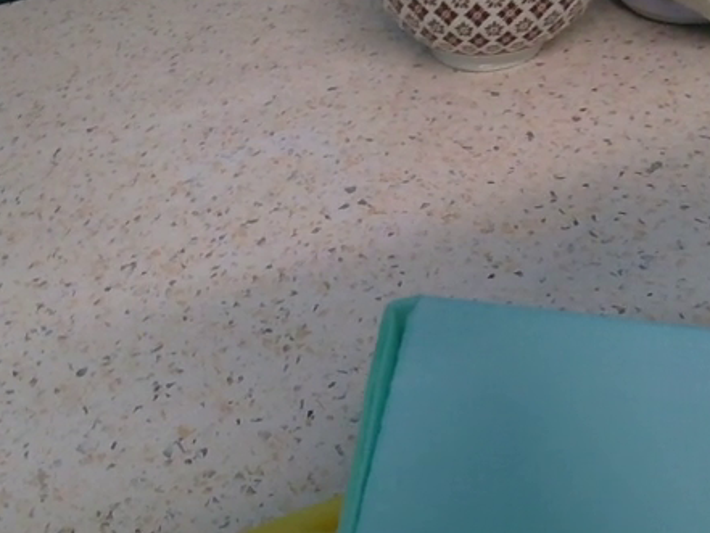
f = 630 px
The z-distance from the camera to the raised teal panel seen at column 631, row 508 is 4.9 cm.
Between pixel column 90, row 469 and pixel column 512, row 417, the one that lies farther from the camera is pixel column 90, row 469.
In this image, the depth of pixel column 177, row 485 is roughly 16.7 cm.
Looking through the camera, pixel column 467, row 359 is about 6.0 cm away.
